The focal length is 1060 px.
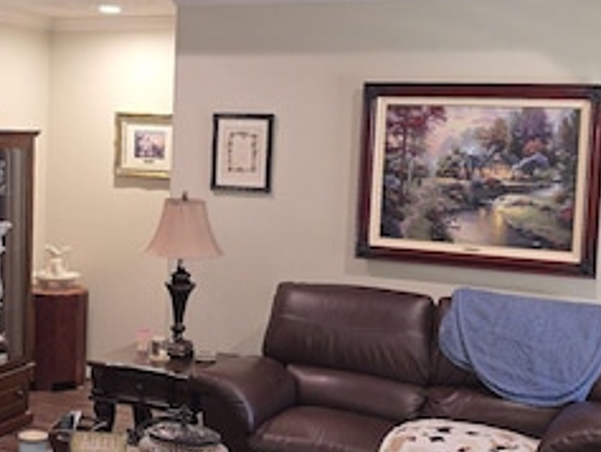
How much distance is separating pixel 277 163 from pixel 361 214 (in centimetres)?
52

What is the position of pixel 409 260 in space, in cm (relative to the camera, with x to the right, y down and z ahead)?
(52, 16, 532)

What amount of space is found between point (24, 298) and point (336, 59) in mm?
2177

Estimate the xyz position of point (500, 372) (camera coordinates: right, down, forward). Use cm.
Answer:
(84, 62, 474)

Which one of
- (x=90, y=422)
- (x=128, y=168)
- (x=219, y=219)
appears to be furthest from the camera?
(x=128, y=168)

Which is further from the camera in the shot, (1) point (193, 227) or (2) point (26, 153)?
(2) point (26, 153)

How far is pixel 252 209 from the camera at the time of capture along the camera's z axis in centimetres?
562

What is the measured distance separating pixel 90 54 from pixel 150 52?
18.0 inches

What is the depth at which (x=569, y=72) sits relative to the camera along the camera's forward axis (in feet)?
16.6

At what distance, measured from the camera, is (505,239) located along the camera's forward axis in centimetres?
515

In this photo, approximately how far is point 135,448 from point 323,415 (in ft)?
3.38

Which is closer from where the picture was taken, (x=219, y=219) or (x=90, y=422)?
(x=90, y=422)

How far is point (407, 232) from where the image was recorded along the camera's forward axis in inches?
209

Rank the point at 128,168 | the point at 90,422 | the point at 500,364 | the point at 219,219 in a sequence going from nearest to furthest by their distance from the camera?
the point at 90,422 → the point at 500,364 → the point at 219,219 → the point at 128,168

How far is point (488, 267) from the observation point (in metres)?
5.19

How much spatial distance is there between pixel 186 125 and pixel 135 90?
1.31 m

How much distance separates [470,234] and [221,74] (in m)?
1.53

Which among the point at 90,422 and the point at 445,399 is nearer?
the point at 90,422

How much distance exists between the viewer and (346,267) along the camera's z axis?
5460 mm

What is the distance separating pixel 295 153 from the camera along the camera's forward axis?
5.51 meters

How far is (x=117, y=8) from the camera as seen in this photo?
21.1 ft

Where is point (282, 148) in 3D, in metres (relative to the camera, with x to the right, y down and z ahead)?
(-0.10, -0.40, 5.54)

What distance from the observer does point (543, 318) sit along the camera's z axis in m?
4.81
